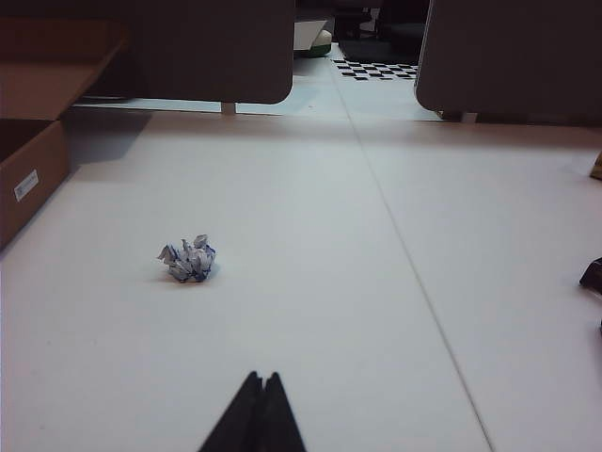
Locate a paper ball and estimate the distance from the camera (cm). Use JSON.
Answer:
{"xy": [187, 260], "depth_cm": 33.7}

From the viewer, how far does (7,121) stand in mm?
456

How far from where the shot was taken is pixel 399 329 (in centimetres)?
31.1

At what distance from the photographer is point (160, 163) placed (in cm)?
52.6

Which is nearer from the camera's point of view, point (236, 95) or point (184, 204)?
point (184, 204)

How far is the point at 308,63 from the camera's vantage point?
1070mm

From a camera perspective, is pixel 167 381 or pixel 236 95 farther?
pixel 236 95

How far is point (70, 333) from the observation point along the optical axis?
288mm

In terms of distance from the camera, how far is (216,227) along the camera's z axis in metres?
0.411

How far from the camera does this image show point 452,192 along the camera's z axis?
0.508 m

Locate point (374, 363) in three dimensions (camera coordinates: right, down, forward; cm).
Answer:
(4.5, 9.2, 28.3)

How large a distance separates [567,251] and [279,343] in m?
0.301

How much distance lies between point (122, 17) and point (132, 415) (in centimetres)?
56.6

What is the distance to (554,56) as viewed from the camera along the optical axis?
666 mm

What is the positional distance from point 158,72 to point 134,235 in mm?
363

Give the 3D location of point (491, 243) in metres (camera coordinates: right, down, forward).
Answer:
(0.180, 0.018, 0.417)

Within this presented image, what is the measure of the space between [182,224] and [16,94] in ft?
0.926

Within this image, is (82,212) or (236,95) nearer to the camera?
(82,212)
